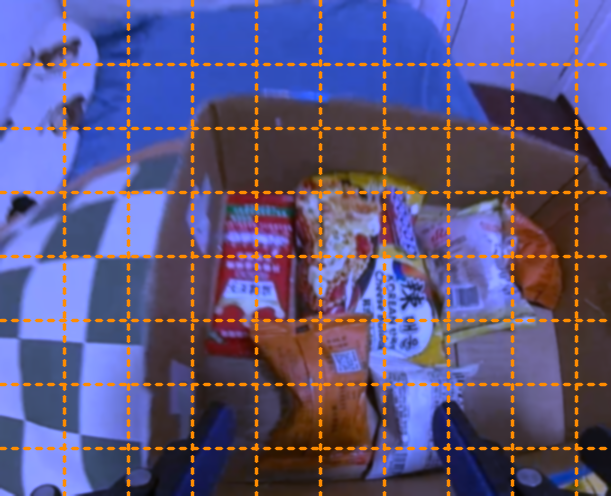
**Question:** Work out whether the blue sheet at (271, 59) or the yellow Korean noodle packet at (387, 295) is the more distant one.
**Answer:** the blue sheet

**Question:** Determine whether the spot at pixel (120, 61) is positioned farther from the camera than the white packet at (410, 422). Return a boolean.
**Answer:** true

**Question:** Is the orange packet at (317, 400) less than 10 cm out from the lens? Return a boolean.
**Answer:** false

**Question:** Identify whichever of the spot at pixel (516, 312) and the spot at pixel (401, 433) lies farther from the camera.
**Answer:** the spot at pixel (516, 312)

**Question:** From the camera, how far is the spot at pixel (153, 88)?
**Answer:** 120.0 cm

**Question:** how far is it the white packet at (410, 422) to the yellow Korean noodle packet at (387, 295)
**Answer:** 11.0 cm

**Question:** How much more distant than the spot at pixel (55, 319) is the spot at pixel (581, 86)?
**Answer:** 154.6 cm

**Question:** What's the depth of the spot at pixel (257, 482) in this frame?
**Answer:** 25.8 cm

